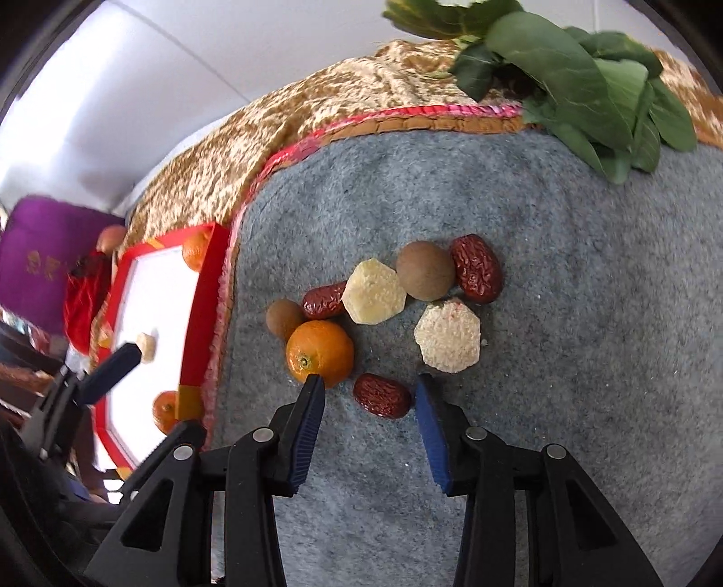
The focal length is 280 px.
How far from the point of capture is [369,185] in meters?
0.135

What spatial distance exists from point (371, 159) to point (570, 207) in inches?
4.06

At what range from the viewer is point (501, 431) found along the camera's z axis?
0.098m

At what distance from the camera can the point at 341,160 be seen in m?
0.142

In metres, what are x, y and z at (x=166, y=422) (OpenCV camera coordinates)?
(-0.137, 0.076, 0.140)

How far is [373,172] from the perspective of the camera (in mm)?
135

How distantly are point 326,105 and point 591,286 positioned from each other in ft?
0.657

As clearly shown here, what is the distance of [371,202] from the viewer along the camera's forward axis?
13.5cm

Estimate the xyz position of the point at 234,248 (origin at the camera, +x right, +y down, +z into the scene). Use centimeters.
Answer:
(-9.1, -4.2, 16.9)

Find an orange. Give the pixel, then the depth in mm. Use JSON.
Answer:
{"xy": [163, 410], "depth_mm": 141}

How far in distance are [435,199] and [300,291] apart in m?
0.088

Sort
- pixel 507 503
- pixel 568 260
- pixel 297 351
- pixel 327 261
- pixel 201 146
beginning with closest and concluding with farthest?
pixel 507 503 → pixel 568 260 → pixel 297 351 → pixel 327 261 → pixel 201 146

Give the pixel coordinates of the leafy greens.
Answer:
[565, 76]

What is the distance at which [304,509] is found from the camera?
0.401ft

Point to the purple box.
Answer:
(40, 262)

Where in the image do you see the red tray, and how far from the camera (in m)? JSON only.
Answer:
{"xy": [203, 289], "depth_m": 0.162}

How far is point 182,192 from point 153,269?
0.099 metres

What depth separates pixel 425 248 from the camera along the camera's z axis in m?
0.107

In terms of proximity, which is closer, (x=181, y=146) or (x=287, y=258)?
(x=287, y=258)

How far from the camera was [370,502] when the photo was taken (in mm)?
110

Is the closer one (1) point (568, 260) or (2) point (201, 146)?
(1) point (568, 260)
